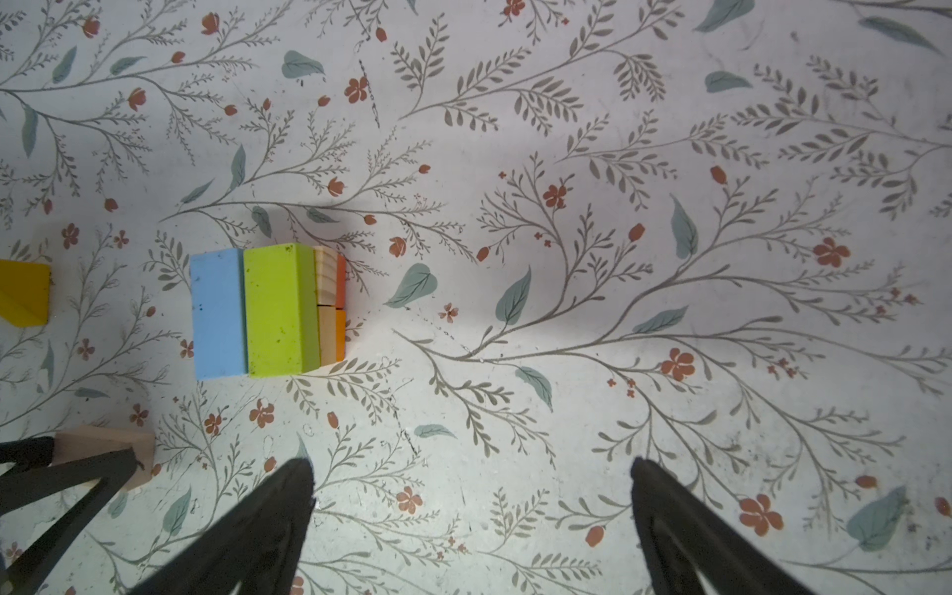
Is the gripper's horizontal pixel coordinate larger or smaller than the blue block at (216, 269)'s, when x is measured from the left edge of the camera image? larger
If the next step is grabbing the lime green block at (279, 267), which way, left or right in the camera image, should the gripper head? left
